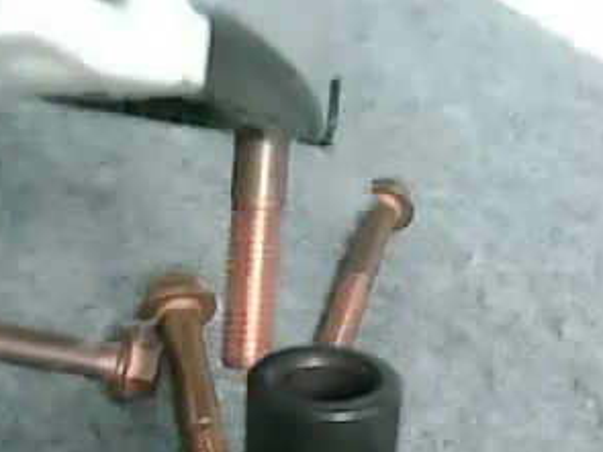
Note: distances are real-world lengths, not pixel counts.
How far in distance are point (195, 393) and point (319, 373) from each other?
0.393ft

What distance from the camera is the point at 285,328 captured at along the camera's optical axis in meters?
0.260

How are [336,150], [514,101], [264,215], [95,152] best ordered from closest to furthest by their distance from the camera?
[264,215], [95,152], [336,150], [514,101]

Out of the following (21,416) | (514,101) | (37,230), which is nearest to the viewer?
(21,416)

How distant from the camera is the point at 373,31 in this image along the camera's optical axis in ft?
1.364

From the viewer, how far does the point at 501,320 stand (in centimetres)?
28.9

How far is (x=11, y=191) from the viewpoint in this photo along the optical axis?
26.9 centimetres

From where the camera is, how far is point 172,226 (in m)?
0.279

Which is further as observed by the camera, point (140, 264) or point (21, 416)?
point (140, 264)

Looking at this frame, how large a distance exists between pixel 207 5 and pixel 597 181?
0.962ft

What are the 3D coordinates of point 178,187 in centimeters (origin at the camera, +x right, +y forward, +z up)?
(-3.8, 29.3, 1.2)

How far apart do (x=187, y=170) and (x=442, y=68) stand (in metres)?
0.156

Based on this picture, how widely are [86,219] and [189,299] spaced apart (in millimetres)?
46

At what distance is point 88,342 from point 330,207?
0.356 ft

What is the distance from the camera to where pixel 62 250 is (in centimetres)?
25.7

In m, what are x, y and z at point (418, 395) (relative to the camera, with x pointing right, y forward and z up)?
(0.033, 0.254, -0.048)

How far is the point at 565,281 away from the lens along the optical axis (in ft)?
1.036

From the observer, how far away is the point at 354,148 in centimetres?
34.1

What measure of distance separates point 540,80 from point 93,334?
26.8 centimetres

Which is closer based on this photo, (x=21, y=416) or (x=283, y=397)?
(x=283, y=397)

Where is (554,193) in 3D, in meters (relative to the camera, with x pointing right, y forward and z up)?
(0.099, 0.357, 0.013)

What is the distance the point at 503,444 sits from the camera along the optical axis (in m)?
0.249

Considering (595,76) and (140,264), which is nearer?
(140,264)
